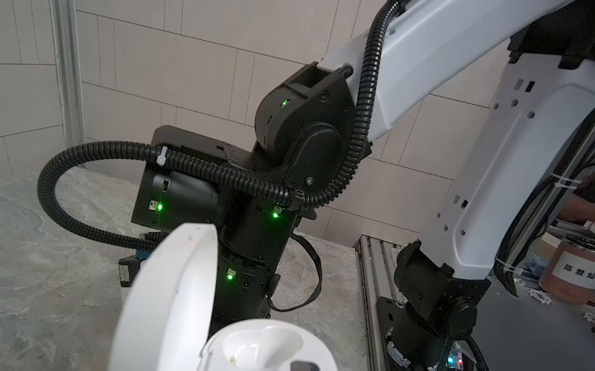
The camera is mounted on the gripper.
**Question:** Would you say point (315, 191) sits under 10 centimetres away from the camera? Reply YES or NO.
**Answer:** NO

**Question:** Which is closer to where the photo was taken from, point (542, 152) or point (357, 133)?
**Answer:** point (357, 133)

**Question:** How far would I have to move to get from point (532, 314) to point (546, 118) in a straight line?
**Answer:** approx. 46.2 centimetres

**Question:** Determine whether point (532, 314) is positioned at a distance of less than 100 centimetres from the camera. Reply YES or NO.
**Answer:** YES

**Question:** What depth does the camera see point (239, 64) at?
**Answer:** approx. 63.4 centimetres

**Question:** Tell me how far it is between point (315, 191) and point (357, 133).
**Answer:** approx. 4.4 centimetres

